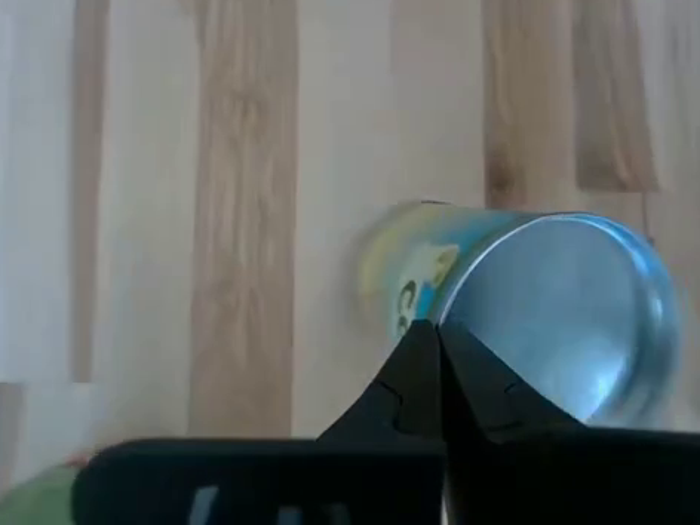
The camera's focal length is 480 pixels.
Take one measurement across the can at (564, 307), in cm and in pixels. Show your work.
True size ≈ 12.5 cm
Opposite edges: (374, 231), (677, 352)
Apparent size = √((677 − 374)² + (352 − 231)²) = 326 px
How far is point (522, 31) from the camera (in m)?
0.225
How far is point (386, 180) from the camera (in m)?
0.217
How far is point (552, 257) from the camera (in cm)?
12.9
